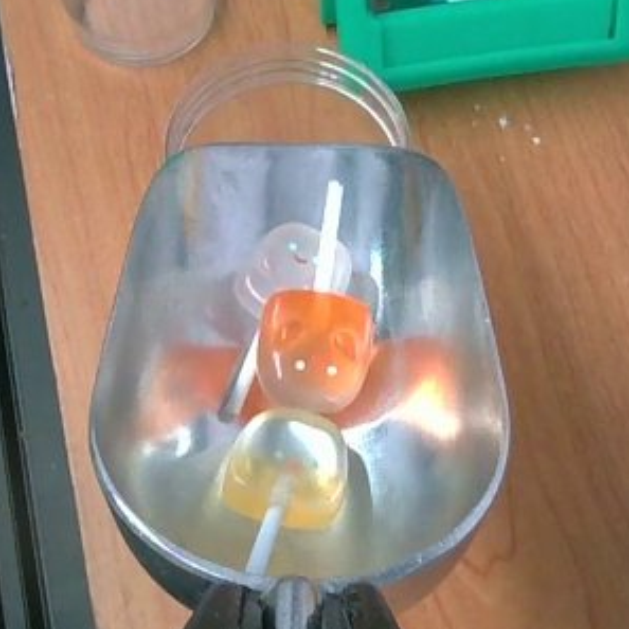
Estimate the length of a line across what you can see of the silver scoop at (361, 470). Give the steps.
Physical size ≈ 5.3 cm
Endpoints: (116, 522), (508, 440)
Size in the image = sqrt((508 - 116)^2 + (522 - 440)^2) = 400 px
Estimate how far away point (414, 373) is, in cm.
13.0
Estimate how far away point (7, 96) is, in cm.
35.5
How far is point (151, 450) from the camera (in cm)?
11.5
